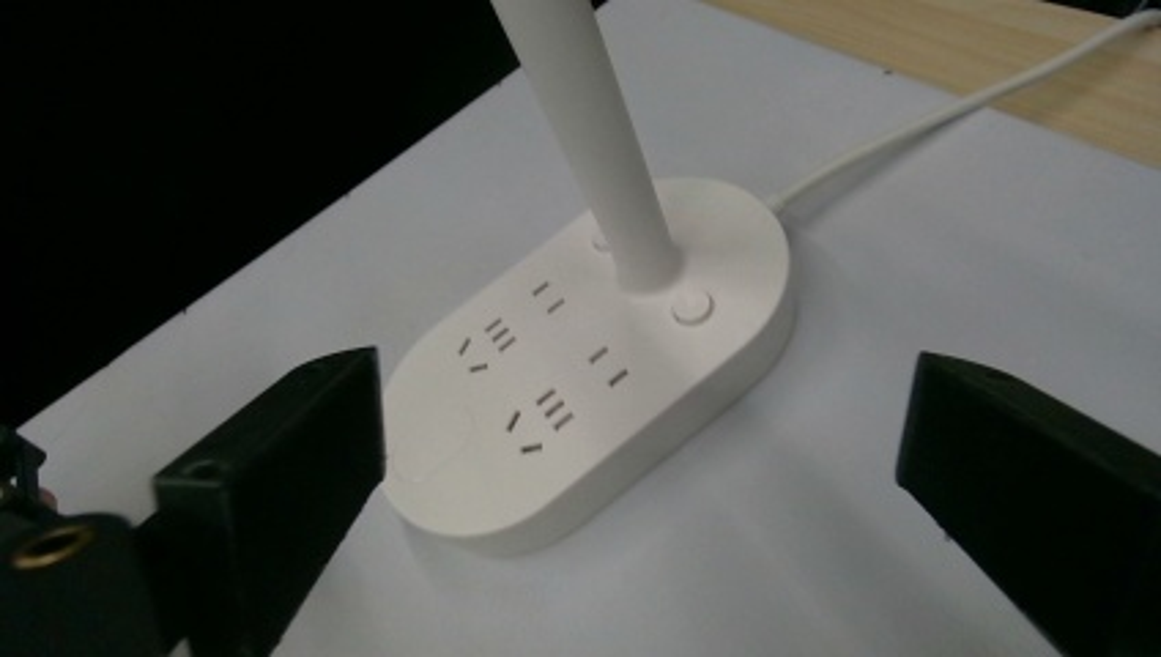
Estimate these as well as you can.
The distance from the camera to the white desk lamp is 21.7 centimeters.
